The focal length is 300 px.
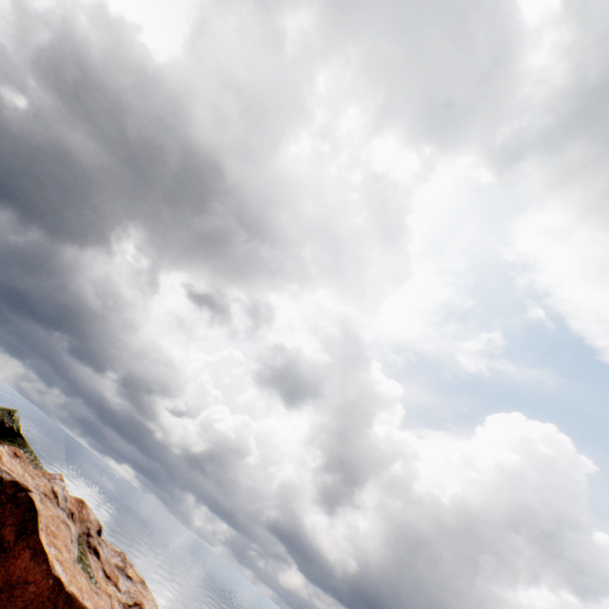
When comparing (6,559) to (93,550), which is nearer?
(6,559)

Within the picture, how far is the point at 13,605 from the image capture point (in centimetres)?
2375

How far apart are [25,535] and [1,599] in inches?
158

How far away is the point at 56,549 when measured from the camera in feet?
94.1

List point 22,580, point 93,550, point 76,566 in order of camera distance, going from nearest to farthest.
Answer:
point 22,580 < point 76,566 < point 93,550

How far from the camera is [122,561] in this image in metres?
43.4

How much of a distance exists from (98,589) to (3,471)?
795 inches

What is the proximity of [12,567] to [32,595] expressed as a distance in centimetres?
275

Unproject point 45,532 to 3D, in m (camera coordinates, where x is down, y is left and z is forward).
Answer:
(21.49, 24.46, 28.72)

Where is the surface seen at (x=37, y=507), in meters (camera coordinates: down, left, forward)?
(18.47, 24.27, 27.69)

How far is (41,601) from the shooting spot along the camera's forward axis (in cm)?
2475

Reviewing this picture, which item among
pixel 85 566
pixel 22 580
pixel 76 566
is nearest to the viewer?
pixel 22 580

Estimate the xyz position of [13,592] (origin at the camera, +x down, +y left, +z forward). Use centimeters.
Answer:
(2270, 2293, 2402)

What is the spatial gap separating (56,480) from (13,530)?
47.2 ft

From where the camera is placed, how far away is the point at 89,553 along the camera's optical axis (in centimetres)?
3919

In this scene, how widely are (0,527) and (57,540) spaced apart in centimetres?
612

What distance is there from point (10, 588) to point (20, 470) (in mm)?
12963

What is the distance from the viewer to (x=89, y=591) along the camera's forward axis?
33.7 metres

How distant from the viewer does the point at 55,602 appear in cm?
2530

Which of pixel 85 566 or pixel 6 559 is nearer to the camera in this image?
pixel 6 559

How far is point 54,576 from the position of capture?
84.4 feet

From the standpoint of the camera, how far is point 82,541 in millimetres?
38719

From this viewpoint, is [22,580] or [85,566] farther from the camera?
[85,566]
